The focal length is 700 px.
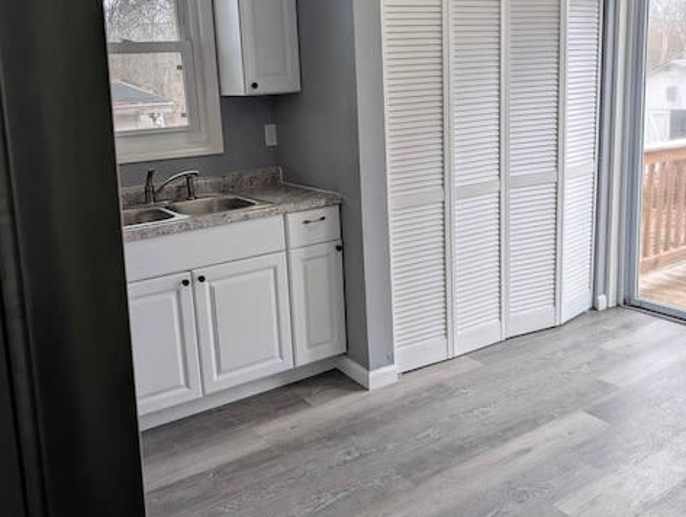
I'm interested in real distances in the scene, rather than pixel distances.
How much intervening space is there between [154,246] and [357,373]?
1213 mm

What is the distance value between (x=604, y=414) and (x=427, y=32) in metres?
1.90

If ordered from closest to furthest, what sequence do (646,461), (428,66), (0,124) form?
(0,124), (646,461), (428,66)

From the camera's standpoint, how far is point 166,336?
3.01 metres

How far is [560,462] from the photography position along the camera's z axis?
2757 mm

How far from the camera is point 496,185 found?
145 inches

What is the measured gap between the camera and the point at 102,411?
54cm

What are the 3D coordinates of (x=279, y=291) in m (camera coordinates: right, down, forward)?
(-0.30, 0.15, 3.30)

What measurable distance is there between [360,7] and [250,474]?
200 centimetres

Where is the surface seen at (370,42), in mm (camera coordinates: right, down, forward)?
(123, -964, 3106)

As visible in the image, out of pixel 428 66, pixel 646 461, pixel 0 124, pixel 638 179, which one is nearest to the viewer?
pixel 0 124

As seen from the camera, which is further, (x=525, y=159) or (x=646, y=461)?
(x=525, y=159)

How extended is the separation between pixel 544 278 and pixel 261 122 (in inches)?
71.4

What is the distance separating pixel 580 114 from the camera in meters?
3.94

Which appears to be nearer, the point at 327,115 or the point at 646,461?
the point at 646,461

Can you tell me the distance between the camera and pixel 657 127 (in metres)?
4.11

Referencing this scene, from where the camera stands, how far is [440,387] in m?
3.45

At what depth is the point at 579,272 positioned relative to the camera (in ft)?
13.8

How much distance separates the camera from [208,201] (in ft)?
11.7

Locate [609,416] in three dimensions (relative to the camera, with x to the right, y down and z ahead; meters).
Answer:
(1.16, 0.68, 3.10)

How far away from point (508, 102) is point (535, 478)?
1.88 metres

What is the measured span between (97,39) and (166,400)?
277 cm
